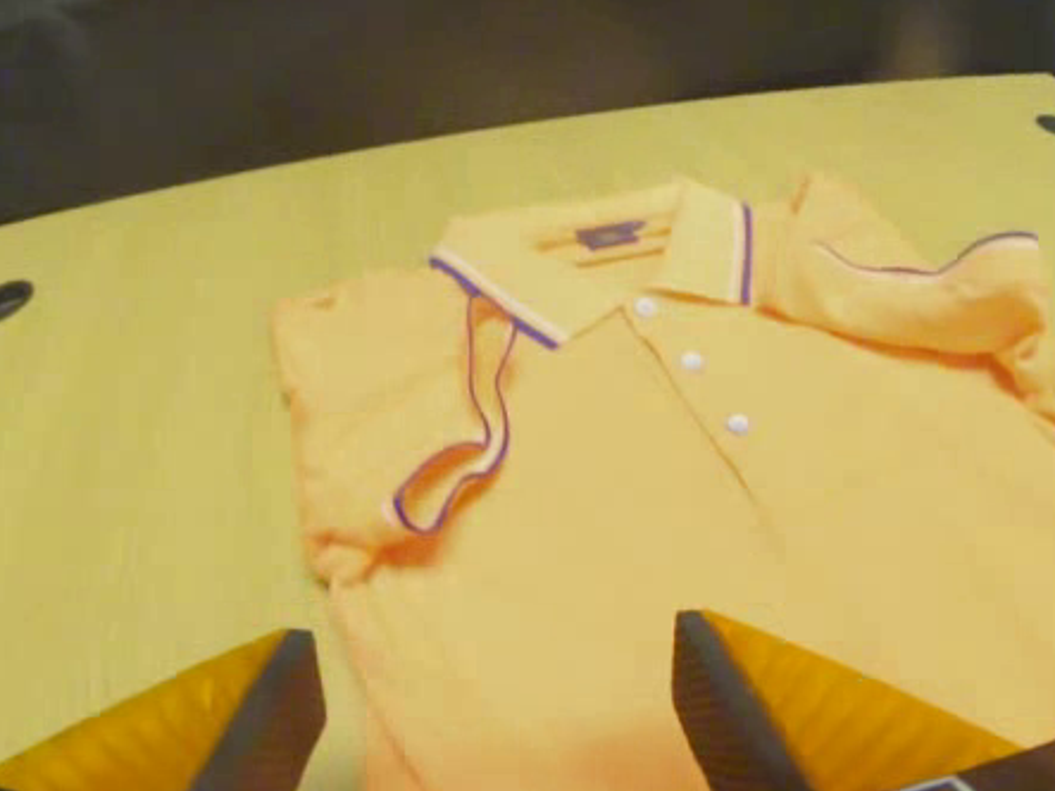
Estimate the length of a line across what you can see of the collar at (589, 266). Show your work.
Real size ≈ 15.1 cm
Edges: (467, 288), (756, 238)
Size in pixels = √((756 − 467)² + (288 − 238)²) = 293 px
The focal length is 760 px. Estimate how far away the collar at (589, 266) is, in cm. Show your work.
Distance = focal length × real size / size in pixels = 760 × 15.1 / 293 = 39.2 cm
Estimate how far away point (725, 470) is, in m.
0.259
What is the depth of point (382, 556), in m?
0.241
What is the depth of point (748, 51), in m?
0.610
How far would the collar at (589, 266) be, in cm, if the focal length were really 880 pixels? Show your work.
Distance = focal length × real size / size in pixels = 880 × 15.1 / 293 = 45.4 cm
